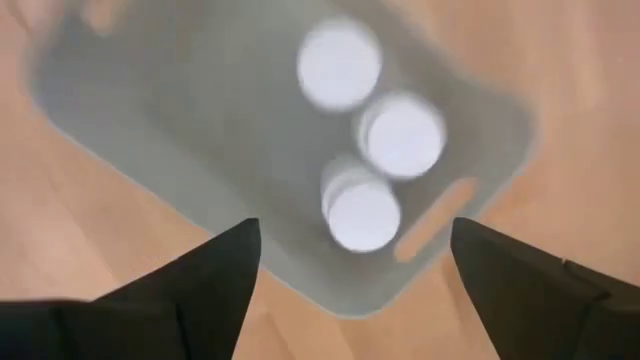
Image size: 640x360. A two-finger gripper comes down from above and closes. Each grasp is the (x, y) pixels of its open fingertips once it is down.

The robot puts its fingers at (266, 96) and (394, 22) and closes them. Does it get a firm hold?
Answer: Yes

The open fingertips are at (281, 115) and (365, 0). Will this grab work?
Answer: Yes

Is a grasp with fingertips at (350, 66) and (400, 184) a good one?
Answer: No

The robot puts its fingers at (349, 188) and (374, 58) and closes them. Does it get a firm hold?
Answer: No

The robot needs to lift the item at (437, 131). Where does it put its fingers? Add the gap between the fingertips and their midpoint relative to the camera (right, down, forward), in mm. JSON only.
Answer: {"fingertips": [[394, 184], [416, 74]], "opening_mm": 64, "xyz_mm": [50, -27, 187]}

